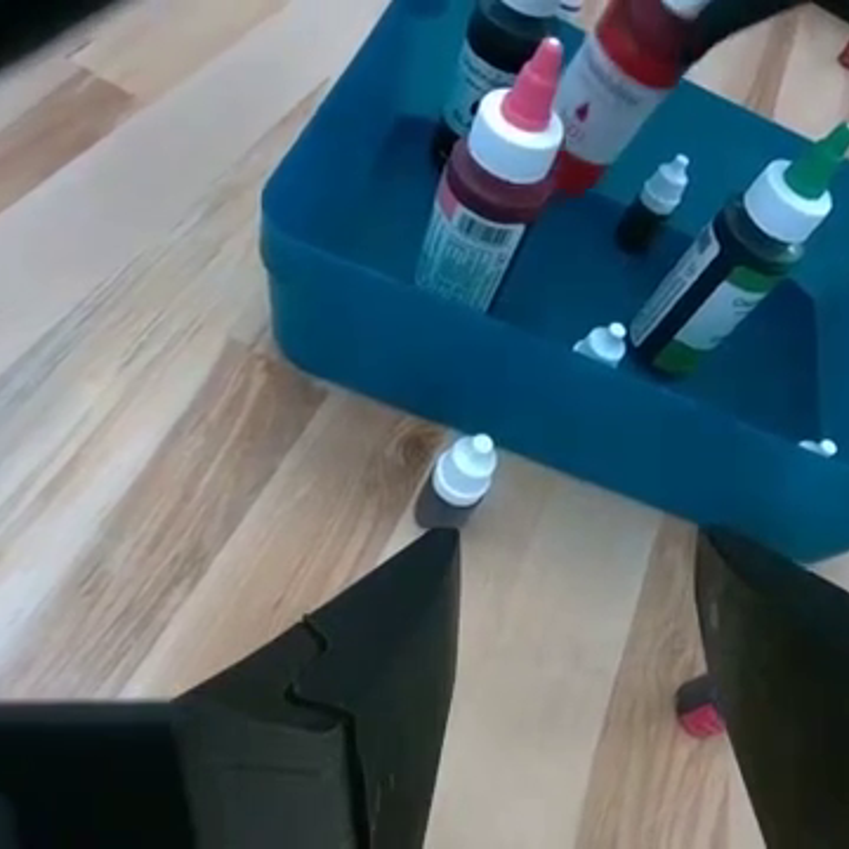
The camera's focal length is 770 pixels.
In a left-right mirrored copy of the photo, which side of the green-tipped bottle at (734, 262) is the pink-tipped red bottle at (491, 175) on, left or right?
right
If a zoomed-in crop is centered on the pink-tipped red bottle at (491, 175) and I want it on the green-tipped bottle at (734, 262) instead, which way do I slide the crop, right or left?
right
